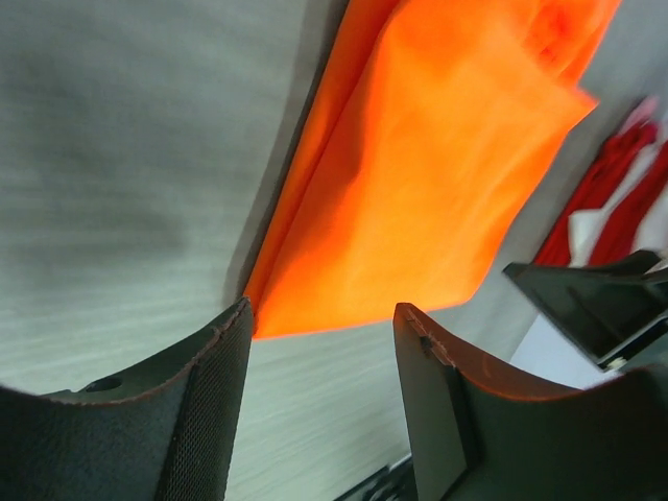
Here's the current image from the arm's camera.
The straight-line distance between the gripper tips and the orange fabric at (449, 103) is 106 mm.
